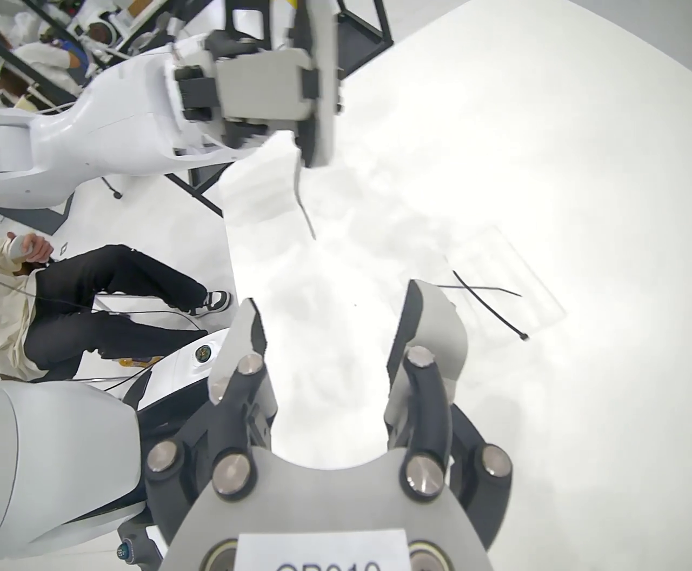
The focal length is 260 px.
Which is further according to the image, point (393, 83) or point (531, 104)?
point (393, 83)

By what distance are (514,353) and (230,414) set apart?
0.239 metres

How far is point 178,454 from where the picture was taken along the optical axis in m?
0.073

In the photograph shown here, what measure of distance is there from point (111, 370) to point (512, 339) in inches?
63.01

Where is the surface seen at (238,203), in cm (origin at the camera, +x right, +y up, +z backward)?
(-16.0, 15.2, -45.0)

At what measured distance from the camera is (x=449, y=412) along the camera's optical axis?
7.1 centimetres

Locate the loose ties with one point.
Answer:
(488, 311)

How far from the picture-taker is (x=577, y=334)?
0.205 m

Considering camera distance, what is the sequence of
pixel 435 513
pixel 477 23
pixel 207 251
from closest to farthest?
pixel 435 513, pixel 477 23, pixel 207 251

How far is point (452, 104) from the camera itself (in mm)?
327

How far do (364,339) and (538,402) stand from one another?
15.9cm

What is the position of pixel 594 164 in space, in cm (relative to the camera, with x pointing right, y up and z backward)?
(26.9, 13.2, -23.6)

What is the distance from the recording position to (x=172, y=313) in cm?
120.3

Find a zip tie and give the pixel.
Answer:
(304, 208)

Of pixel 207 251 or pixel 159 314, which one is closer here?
pixel 159 314

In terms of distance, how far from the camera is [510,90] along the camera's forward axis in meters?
0.298

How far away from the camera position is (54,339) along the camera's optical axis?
30.55 inches

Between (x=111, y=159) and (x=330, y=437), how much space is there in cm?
38.0

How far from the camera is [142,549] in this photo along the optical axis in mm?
566
